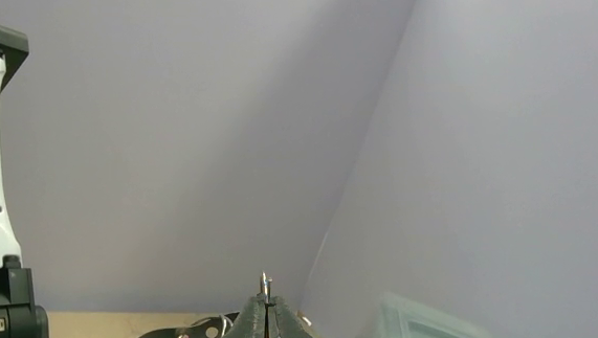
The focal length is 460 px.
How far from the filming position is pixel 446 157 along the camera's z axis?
0.90 meters

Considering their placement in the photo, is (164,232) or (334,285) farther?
(334,285)

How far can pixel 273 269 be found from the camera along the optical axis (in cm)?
104.4

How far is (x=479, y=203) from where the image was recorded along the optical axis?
83.2 cm

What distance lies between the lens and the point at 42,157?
69.6cm

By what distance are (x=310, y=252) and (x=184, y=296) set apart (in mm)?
325

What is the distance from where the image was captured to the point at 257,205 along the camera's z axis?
0.97 metres

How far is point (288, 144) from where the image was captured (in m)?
0.97

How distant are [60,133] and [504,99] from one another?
75.8 cm

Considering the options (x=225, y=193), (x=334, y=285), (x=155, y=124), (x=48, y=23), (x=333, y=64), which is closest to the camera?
(x=48, y=23)

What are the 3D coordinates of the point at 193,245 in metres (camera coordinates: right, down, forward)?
(-0.215, 0.155, 0.901)

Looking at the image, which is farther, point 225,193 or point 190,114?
point 225,193

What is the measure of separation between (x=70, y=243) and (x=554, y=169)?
813mm

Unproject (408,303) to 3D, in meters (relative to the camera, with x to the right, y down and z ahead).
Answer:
(0.180, 0.223, 0.742)

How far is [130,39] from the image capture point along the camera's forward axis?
0.73 m

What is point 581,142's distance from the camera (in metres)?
0.73

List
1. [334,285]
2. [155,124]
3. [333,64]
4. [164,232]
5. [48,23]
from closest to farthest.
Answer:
1. [48,23]
2. [155,124]
3. [164,232]
4. [333,64]
5. [334,285]

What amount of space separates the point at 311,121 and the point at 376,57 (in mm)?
212

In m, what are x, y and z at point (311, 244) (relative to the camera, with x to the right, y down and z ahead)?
(0.028, 0.183, 1.092)

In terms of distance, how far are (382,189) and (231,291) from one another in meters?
0.40

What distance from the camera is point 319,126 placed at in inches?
39.43

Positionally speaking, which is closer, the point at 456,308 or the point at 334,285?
the point at 456,308

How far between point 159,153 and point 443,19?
638 millimetres
